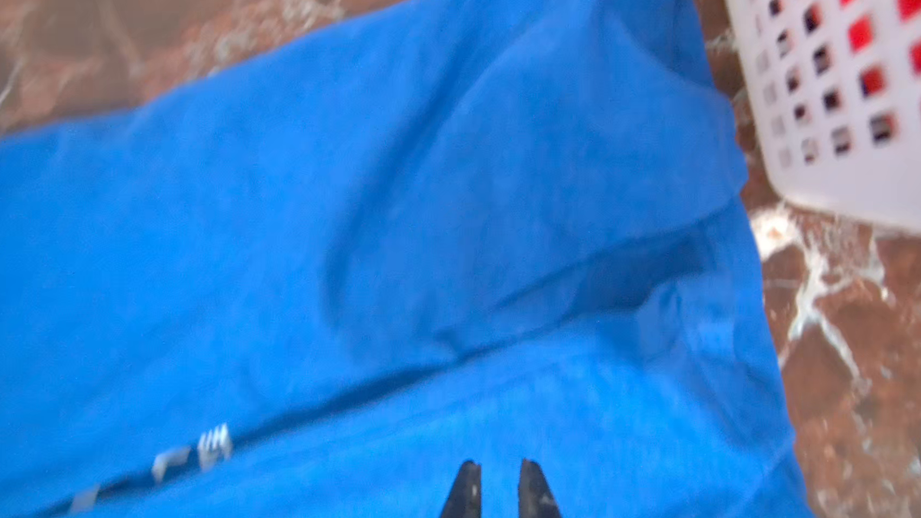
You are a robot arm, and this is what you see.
1. distance from camera to the blue cloth seen at column 406, row 251? No need to be exact. Answer in a sentence.
Its depth is about 14cm.
2. Relative to the claw's center line in the wrist camera, how far up or down is the blue cloth seen at column 406, row 251? No need to be exact. Tell me briefly.
Approximately 3cm up.
3. Which direction and how far sideways to align the fingertips with the blue cloth seen at column 406, row 251? No need to be exact. Tell me briefly.
Best guess: 3cm left.
